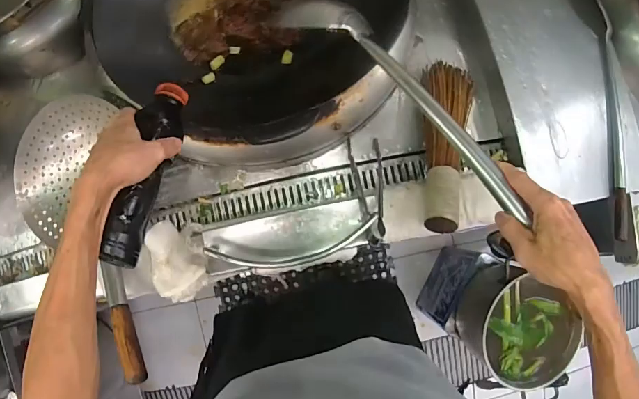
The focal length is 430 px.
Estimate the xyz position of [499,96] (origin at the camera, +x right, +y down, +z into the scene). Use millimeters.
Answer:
(300, -181, 662)

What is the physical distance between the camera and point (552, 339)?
839 mm

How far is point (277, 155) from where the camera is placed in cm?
67.3

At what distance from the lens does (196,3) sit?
0.618 meters

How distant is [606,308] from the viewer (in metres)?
0.295

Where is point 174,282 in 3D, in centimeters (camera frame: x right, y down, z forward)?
(-20.1, 11.3, 56.3)

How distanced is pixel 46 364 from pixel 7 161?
609 millimetres

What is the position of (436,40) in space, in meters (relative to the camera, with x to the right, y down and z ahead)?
(0.208, -0.288, 0.708)

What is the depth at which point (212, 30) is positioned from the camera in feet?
2.016

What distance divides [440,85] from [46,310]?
24.02 inches

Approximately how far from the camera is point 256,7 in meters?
0.618

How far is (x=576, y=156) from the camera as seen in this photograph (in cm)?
62.6

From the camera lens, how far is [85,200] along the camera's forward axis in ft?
1.108

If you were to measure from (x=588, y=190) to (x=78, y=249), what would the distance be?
2.392ft

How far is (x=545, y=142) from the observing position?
2.068ft

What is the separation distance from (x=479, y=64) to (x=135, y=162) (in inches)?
23.00
